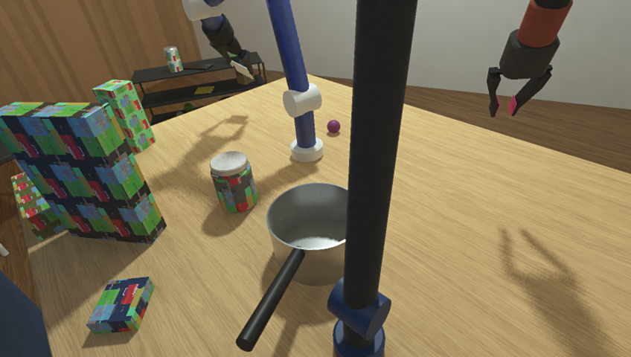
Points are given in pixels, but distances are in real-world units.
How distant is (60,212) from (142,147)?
1.177ft

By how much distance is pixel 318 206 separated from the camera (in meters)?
0.67

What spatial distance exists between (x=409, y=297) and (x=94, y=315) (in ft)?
1.63

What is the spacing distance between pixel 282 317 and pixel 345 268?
21.0 centimetres

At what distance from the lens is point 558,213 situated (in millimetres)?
657

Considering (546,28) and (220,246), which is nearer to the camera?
(546,28)

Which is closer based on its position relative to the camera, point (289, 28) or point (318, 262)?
point (318, 262)

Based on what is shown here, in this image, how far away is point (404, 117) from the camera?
103.3cm

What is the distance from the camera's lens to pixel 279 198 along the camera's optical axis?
0.61 m

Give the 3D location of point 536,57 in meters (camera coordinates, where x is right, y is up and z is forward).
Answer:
(0.318, 0.174, 0.474)

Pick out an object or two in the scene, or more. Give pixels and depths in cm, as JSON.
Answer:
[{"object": "jar", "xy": [234, 181], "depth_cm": 67.3}, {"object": "box", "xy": [127, 112], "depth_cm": 91.7}]

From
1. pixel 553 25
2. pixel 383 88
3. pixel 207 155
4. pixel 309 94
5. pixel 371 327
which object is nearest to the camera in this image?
pixel 383 88

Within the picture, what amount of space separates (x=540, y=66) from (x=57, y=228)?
0.96m

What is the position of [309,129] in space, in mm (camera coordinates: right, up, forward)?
(-14, 125, 831)

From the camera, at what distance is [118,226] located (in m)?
0.65

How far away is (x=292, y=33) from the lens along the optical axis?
28.79 inches

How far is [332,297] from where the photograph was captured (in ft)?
1.33

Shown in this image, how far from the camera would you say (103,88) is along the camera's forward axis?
0.88m
